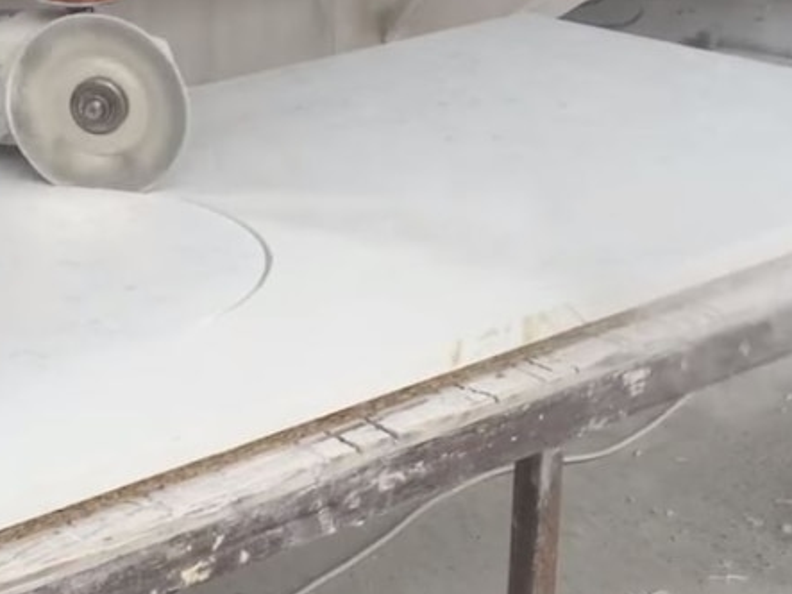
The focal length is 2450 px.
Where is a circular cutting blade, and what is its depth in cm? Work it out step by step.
Location: (97, 104)
Opposite edges: (25, 49), (174, 161)
Size in pixels = √((174 - 25)² + (161 - 49)²) = 186 px
Physical size ≈ 15.5 cm
Depth = focal length · physical size / size in pixels = 2450 · 15.5 / 186 = 204.2 cm
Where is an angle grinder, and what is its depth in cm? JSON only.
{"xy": [18, 74], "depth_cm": 201.2}
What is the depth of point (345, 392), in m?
1.716
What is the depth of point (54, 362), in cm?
172.3
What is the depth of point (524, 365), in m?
1.786
